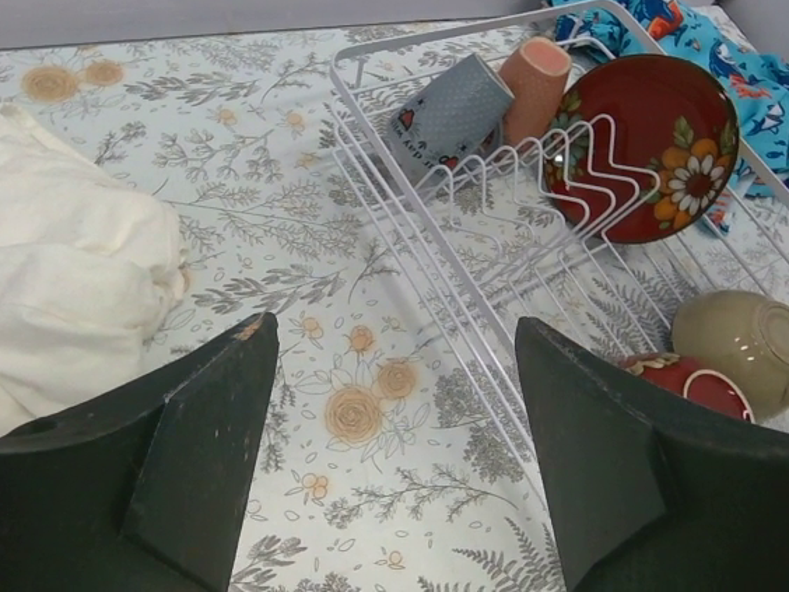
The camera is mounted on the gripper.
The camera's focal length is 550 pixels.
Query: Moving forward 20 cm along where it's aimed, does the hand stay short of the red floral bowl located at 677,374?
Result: no
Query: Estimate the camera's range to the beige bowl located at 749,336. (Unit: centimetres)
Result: 41.1 cm
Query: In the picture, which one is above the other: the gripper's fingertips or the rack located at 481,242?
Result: the rack located at 481,242
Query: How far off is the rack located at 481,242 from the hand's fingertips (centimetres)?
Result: 33.9 cm
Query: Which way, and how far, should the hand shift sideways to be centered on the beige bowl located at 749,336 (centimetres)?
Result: 26.4 cm right
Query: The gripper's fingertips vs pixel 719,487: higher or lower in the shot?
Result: higher
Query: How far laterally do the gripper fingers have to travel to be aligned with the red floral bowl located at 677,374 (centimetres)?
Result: 18.7 cm right
